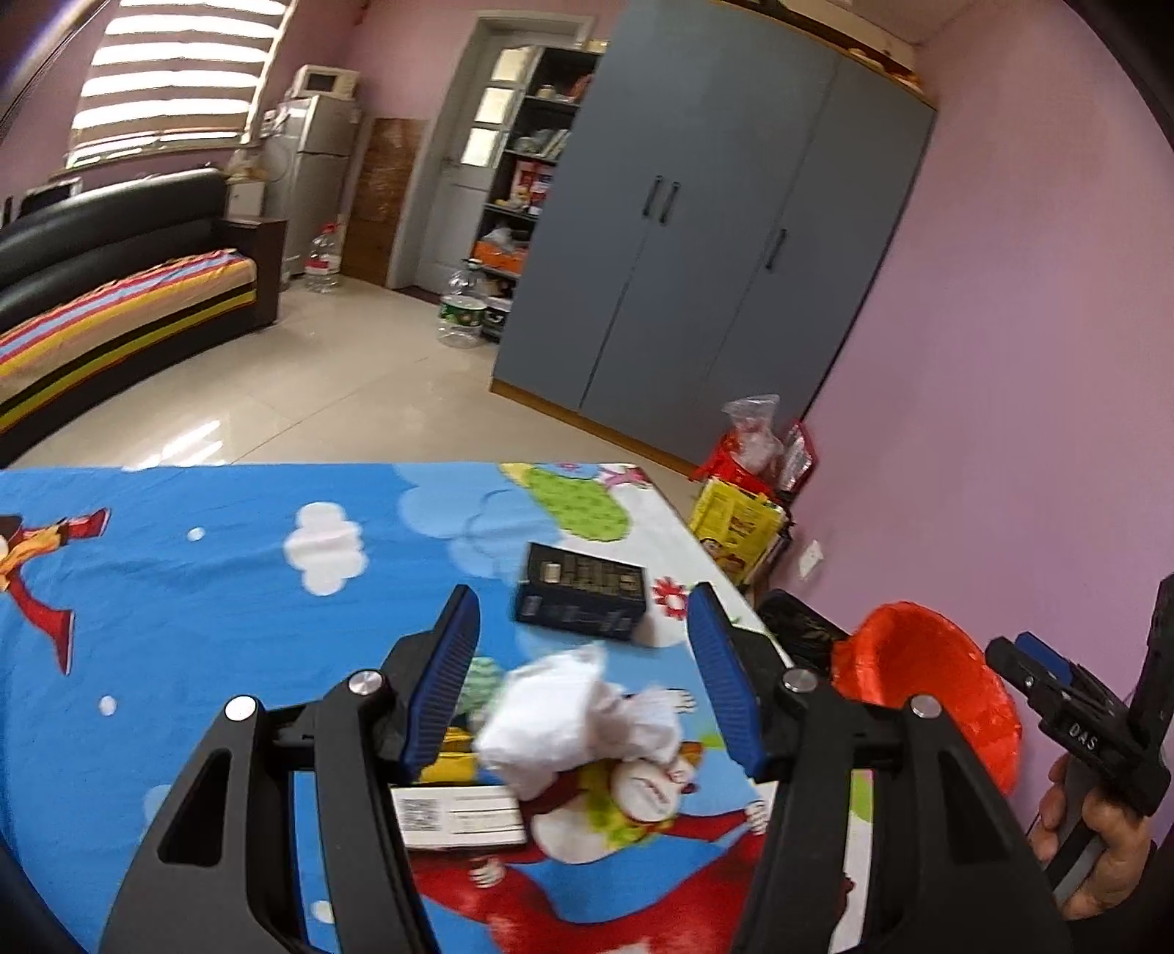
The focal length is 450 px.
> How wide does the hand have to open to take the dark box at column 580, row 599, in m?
It measures about 0.054 m.
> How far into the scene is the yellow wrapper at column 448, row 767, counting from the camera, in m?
The yellow wrapper at column 448, row 767 sits about 0.174 m away.
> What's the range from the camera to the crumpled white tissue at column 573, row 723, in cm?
Around 16.7 cm.
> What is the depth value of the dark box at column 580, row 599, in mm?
It's about 275 mm away.
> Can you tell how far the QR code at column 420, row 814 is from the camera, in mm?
Around 155 mm.
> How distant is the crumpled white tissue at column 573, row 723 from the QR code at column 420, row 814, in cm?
I'd say 8.9 cm.
